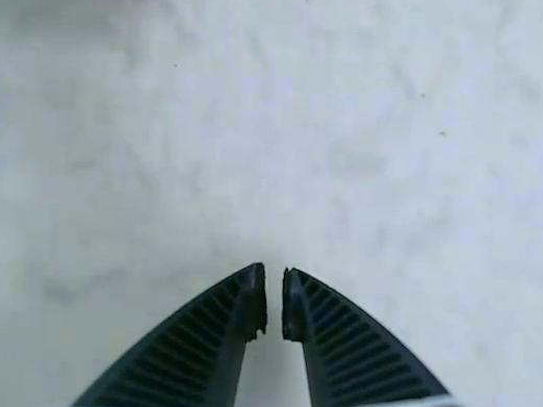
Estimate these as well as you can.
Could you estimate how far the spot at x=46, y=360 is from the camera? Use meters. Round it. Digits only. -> 0.14
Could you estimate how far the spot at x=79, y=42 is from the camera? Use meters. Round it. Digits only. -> 0.15
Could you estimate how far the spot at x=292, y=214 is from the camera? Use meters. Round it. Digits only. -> 0.14
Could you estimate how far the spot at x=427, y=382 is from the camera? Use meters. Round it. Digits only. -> 0.08
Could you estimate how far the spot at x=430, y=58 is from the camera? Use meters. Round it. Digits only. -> 0.14
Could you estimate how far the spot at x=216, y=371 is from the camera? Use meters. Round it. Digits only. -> 0.09
